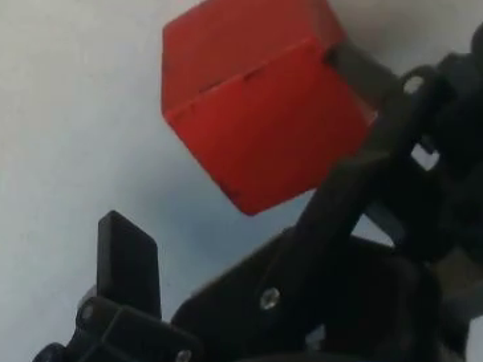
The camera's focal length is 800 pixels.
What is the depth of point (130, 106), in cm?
28.8
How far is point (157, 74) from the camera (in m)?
0.278
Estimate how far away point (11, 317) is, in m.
0.377
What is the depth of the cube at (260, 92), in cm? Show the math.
True span ≈ 4.6 cm
Endpoints: (181, 140), (325, 55)
Span in pixels = √((325 - 181)² + (140 - 55)²) = 167 px
Depth = focal length × true span / span in pixels = 800 × 4.6 / 167 = 22.0 cm
